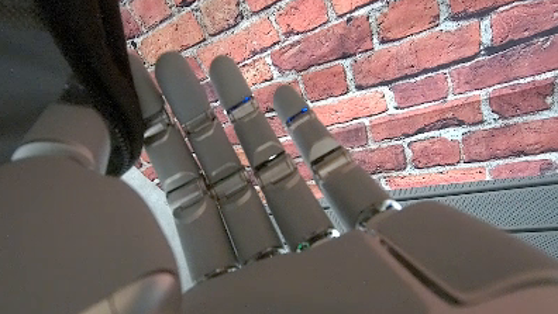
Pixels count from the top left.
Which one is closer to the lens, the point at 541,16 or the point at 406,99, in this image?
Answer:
When the point at 541,16 and the point at 406,99 are compared by distance to the camera, the closer is the point at 541,16.
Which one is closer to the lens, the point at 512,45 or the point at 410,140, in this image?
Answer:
When the point at 512,45 and the point at 410,140 are compared by distance to the camera, the closer is the point at 512,45.
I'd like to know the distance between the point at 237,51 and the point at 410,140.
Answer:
The actual distance between the point at 237,51 and the point at 410,140 is close to 15.6in.
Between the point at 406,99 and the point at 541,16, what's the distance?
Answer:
The straight-line distance between the point at 406,99 and the point at 541,16 is 7.8in.
